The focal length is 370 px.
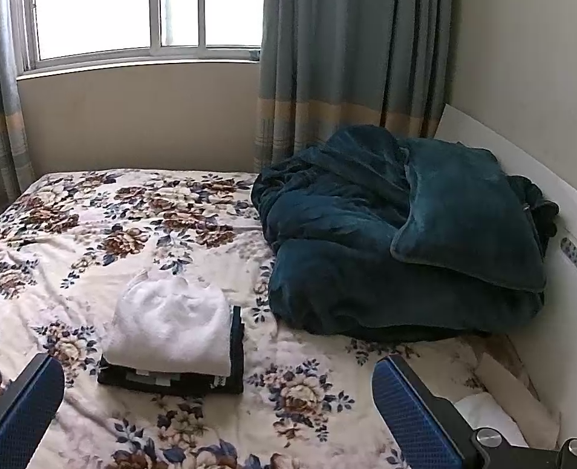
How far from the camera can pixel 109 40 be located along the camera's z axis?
1891 mm

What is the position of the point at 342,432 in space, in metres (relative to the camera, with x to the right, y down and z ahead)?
(0.137, 0.432, 0.740)

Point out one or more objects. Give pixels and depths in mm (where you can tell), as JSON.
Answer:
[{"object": "folded white garment", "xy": [172, 324], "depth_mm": 851}, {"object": "folded dark garment", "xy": [181, 381], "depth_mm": 792}, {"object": "heaped dark teal blanket", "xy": [407, 233]}]

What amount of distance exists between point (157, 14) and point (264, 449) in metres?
2.199

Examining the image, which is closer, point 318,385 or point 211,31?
point 318,385

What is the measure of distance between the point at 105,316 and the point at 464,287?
0.957 m

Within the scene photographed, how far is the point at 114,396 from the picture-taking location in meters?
0.725

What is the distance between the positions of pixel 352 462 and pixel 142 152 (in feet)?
5.981

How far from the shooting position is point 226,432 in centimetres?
70.2

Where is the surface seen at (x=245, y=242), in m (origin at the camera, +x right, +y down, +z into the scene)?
(-0.149, 0.029, 1.280)

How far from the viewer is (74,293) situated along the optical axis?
38.28 inches

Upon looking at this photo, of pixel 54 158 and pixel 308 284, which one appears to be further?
pixel 54 158

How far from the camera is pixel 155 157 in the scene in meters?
1.935

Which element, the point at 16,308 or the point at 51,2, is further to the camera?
the point at 51,2

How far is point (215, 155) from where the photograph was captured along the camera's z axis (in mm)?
1954

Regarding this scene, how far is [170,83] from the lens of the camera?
1.736m

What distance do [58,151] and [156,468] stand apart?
1.953m

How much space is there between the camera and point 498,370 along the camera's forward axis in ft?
2.846
